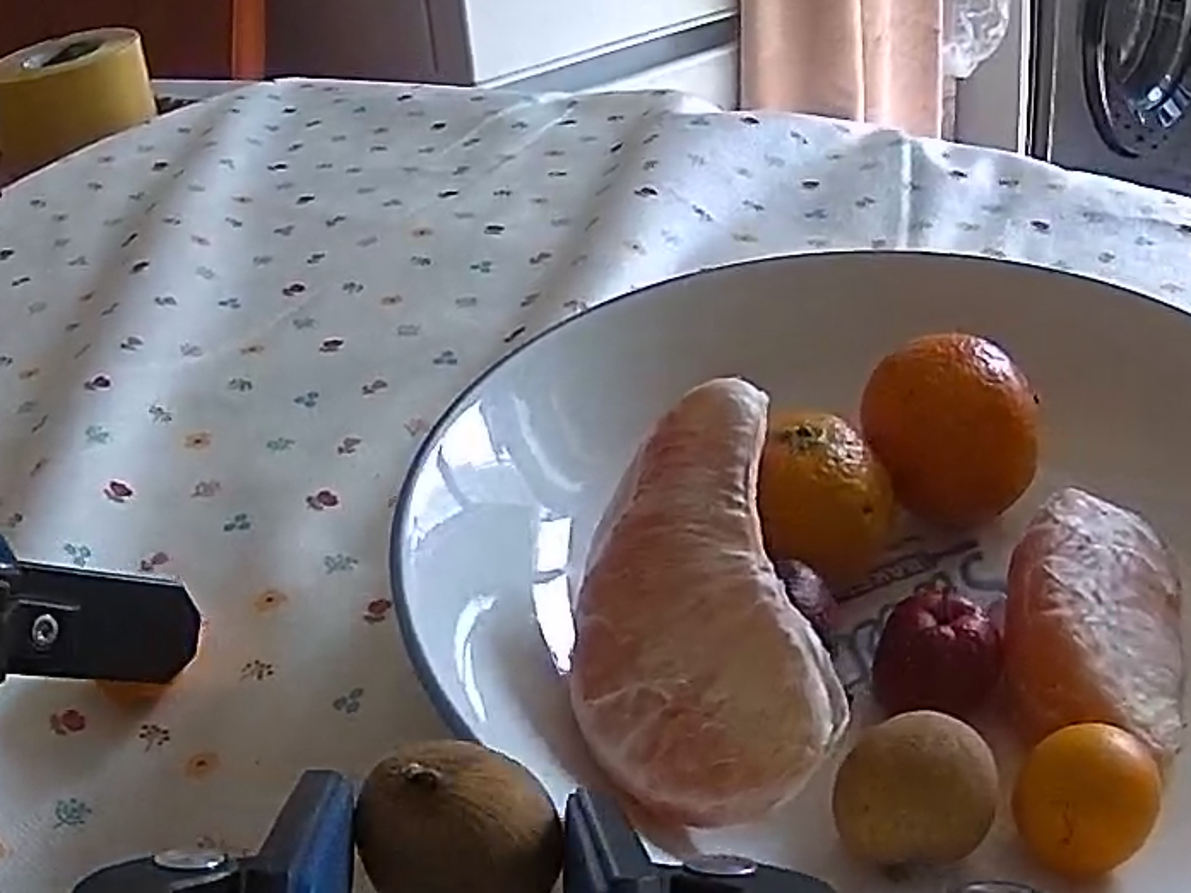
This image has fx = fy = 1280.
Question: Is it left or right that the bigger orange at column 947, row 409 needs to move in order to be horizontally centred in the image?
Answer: Left.

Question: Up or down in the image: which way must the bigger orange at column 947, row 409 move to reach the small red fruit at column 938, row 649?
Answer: Down.

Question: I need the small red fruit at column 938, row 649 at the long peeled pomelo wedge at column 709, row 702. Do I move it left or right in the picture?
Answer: Left.

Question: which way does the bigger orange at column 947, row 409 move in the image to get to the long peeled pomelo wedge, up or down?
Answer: Down.

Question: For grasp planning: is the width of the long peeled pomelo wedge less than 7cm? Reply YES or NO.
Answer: YES.

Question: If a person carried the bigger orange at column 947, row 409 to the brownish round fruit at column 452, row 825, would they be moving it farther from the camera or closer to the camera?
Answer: Closer.

